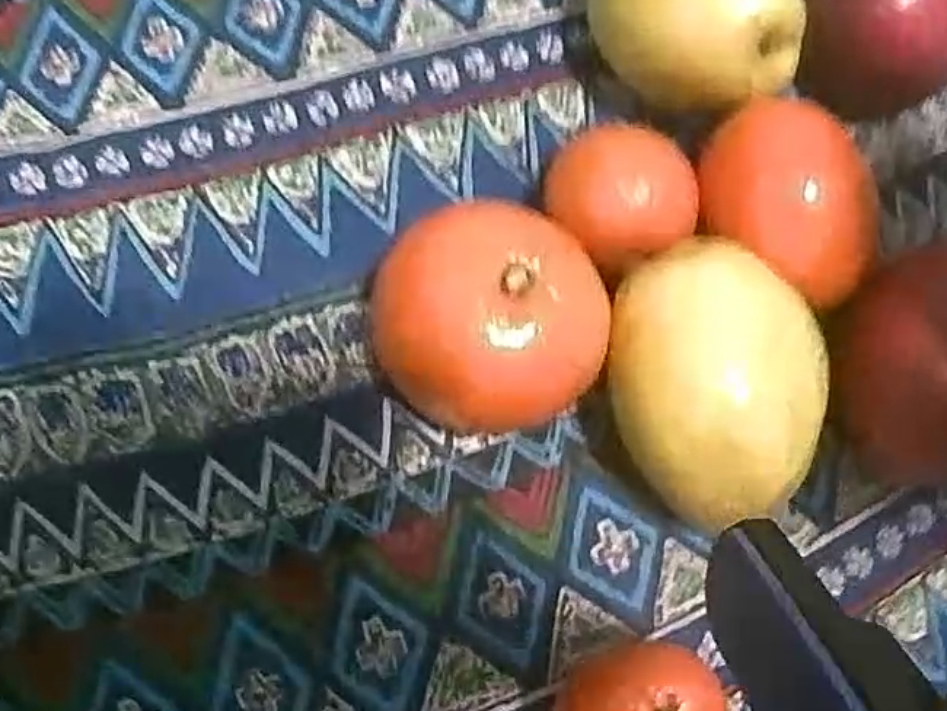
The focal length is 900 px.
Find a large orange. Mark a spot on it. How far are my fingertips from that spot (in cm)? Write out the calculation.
Where the fingertips would meet: pixel (344, 503), depth ≈ 13.1 cm
Large orange: pixel (484, 309), depth ≈ 21.8 cm
Ahead = object depth - fingertip depth = 21.8 - 13.1 = 8.7 cm
Right of the fingertips ≈ 3.4 cm
Down from the fingertips ≈ -2.5 cm
Total distance = sqrt(ahead^2 + right^2 + down^2) = sqrt(8.7^2 + 3.4^2 + (-2.5)^2) = 9.7 cm
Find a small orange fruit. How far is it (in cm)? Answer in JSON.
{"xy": [622, 185], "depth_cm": 25.0}
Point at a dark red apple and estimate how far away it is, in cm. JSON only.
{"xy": [889, 21], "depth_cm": 26.0}
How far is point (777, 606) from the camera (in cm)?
8.8
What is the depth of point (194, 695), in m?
0.210
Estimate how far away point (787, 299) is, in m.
0.216
